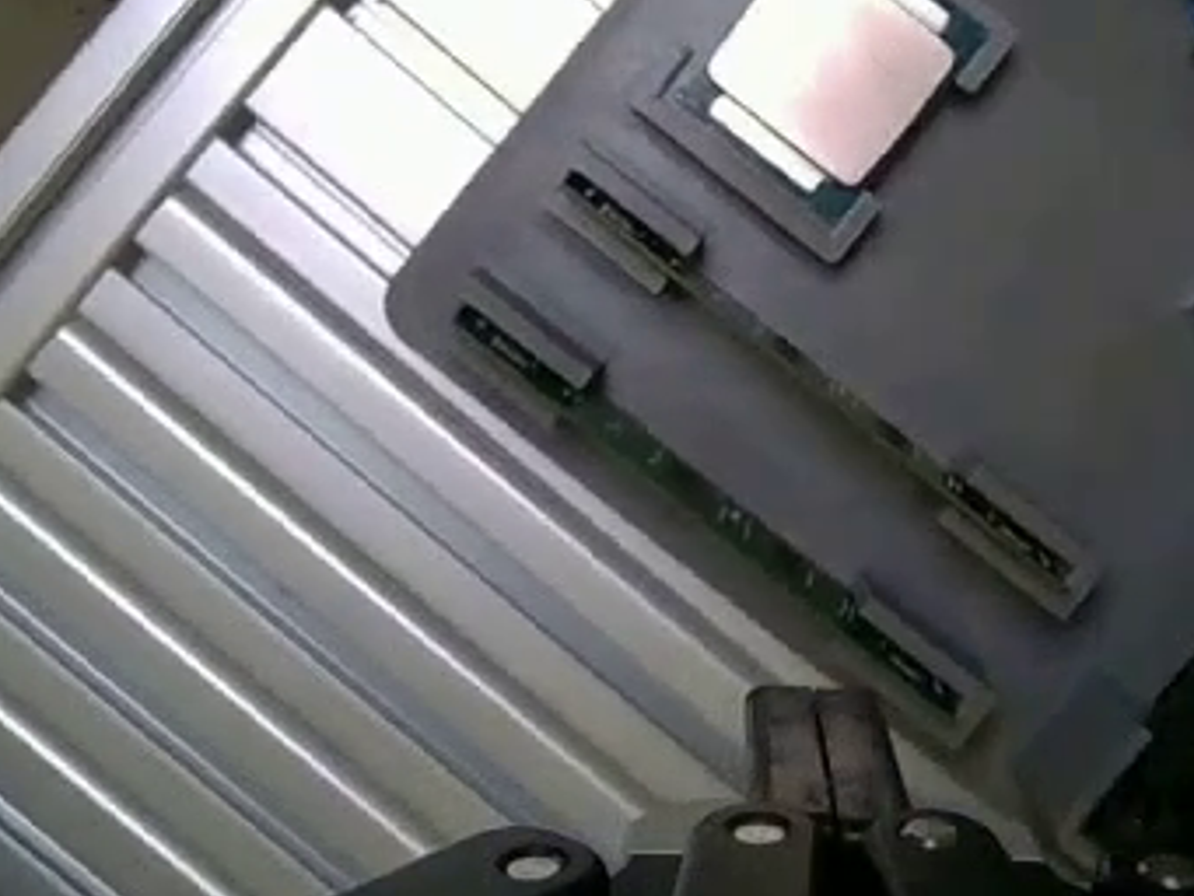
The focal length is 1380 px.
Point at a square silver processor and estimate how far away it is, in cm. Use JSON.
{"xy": [831, 61], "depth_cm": 29.7}
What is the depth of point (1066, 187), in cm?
31.0
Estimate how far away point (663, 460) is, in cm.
30.6
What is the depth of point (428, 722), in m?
0.326
